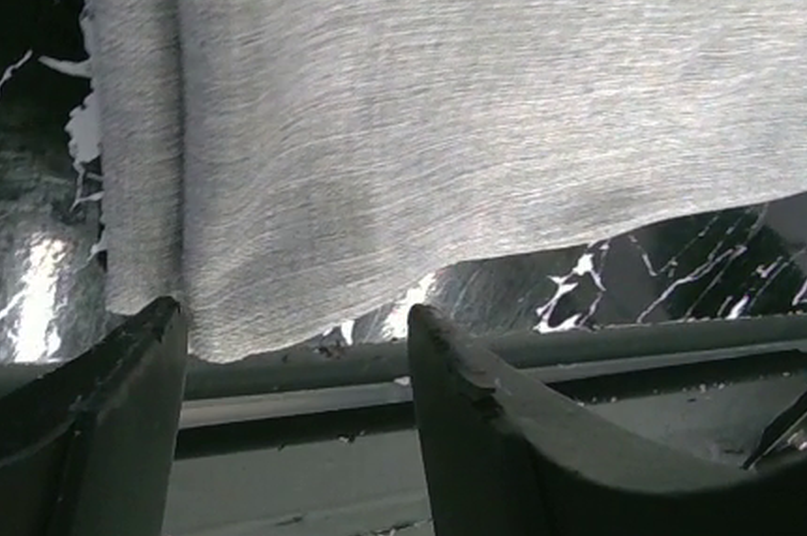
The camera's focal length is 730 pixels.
### lateral offset of the grey cloth at [498, 8] from the gripper fingers? In centimeters, please. No need to be exact.
4 cm right

### How far in front of the tool tip does the grey cloth at [498, 8] sit along the tool axis, ignoring sideways offset? In centimeters, please. No need to be exact.
5 cm

